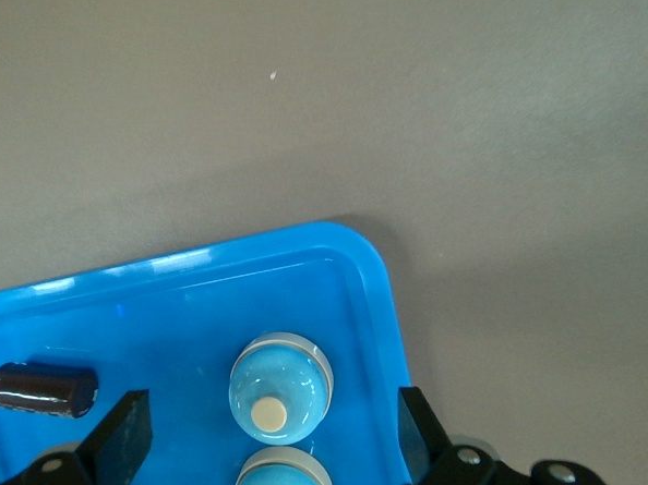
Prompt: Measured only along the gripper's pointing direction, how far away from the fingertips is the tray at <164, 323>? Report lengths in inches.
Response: 4.5 in

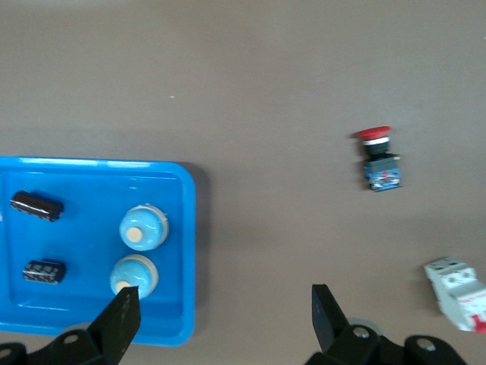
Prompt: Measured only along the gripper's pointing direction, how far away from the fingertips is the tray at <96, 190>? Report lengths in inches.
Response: 10.7 in

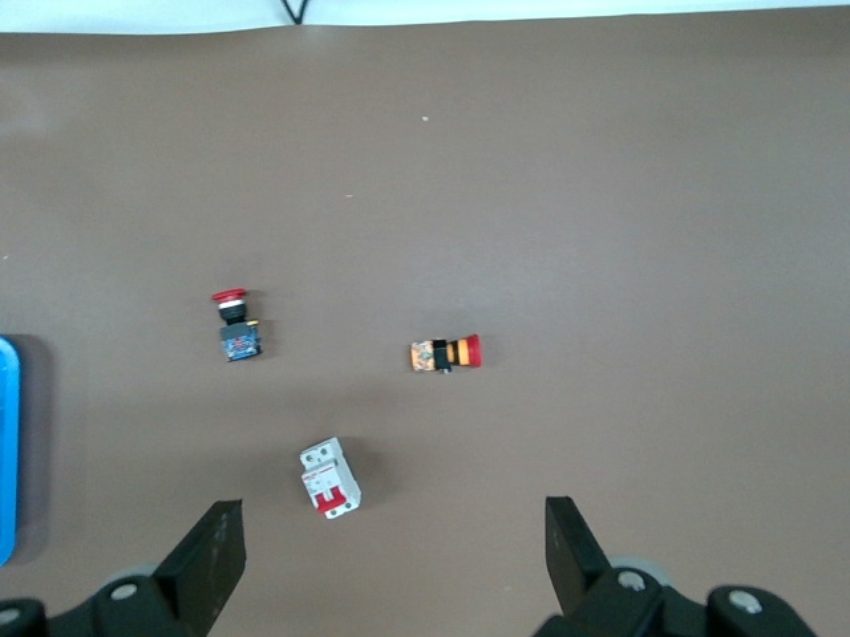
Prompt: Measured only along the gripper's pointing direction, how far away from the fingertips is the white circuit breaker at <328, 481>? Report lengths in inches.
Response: 13.9 in

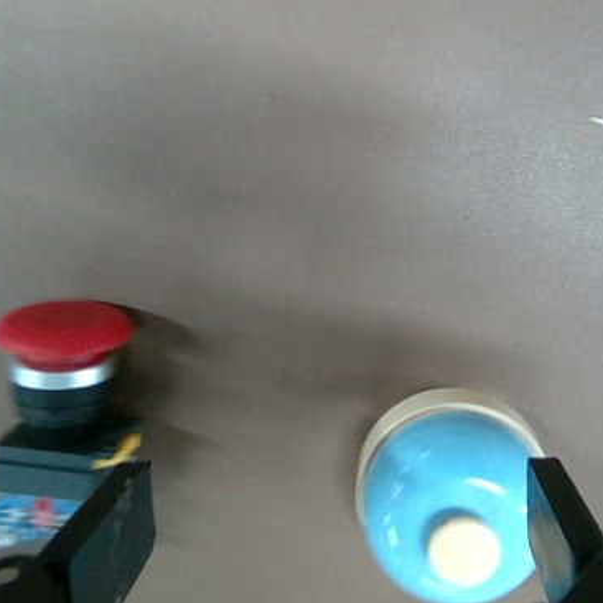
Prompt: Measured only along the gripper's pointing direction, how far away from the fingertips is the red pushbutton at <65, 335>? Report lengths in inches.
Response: 1.1 in

